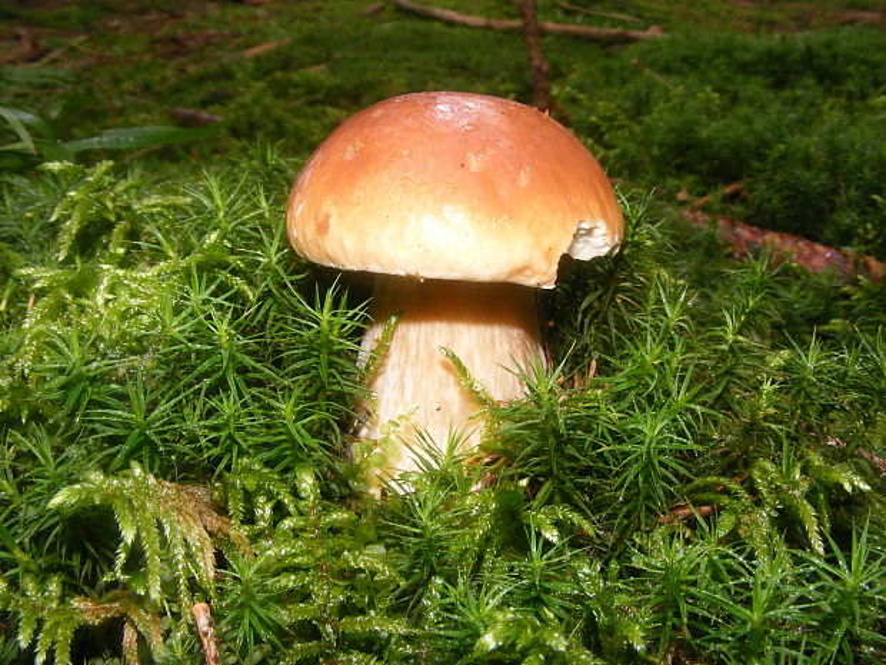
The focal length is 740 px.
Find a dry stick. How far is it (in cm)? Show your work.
Pixel: (788, 248)
Endpoints: (683, 218), (885, 275)
Apparent span = sqrt((885 - 683)^2 + (275 - 218)^2) = 210 px
True span: about 8.5 cm
Distance = focal length * true span / apparent span = 740 * 8.5 / 210 = 30.0 cm
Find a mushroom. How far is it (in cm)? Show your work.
Pixel: (449, 246)
Endpoints: (415, 469), (472, 95)
Apparent span = sqrt((472 - 415)^2 + (469 - 95)^2) = 378 px
True span: about 8.9 cm
Distance = focal length * true span / apparent span = 740 * 8.9 / 378 = 17.4 cm
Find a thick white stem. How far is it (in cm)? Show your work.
Pixel: (430, 373)
Endpoints: (376, 472), (505, 285)
Apparent span = sqrt((505 - 376)^2 + (472 - 285)^2) = 227 px
True span: about 6.1 cm
Distance = focal length * true span / apparent span = 740 * 6.1 / 227 = 19.9 cm
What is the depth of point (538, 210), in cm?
16.8
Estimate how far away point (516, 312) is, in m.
0.206
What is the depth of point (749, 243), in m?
0.308
